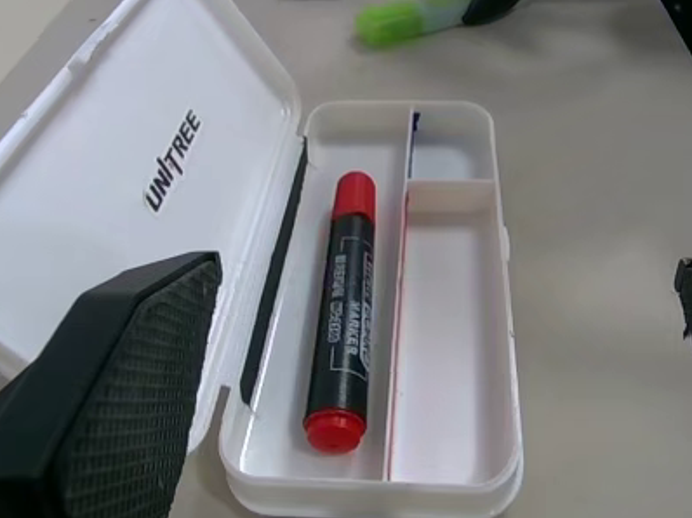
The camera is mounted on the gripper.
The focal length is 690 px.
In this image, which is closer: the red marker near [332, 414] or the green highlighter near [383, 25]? The red marker
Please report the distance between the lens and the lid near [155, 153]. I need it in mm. Roughly 204 mm
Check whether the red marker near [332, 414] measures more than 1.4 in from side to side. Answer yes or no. No
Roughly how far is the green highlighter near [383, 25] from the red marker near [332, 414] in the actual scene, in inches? Roughly 10 in
